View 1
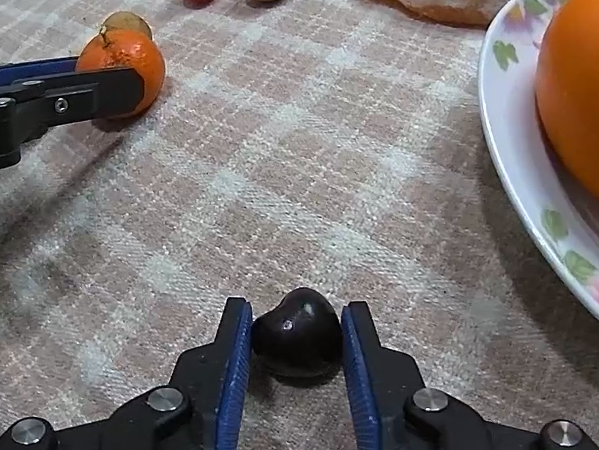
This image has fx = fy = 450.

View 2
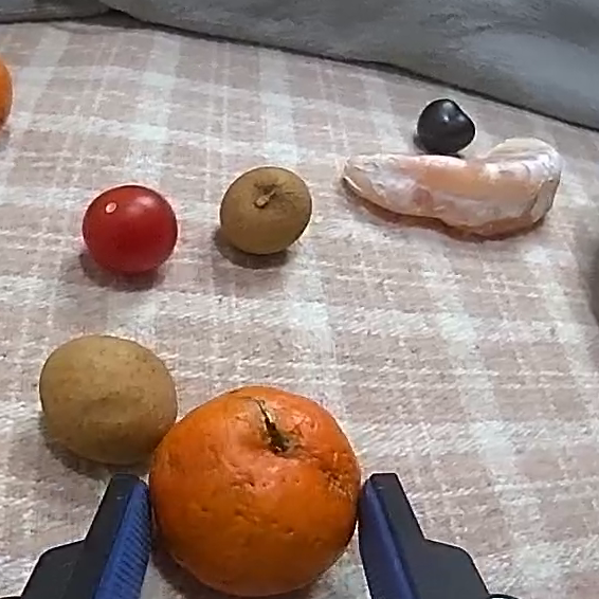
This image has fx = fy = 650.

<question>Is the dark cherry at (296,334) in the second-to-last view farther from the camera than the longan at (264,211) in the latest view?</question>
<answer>No.</answer>
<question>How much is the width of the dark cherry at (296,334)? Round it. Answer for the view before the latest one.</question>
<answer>About 0.02 meters.</answer>
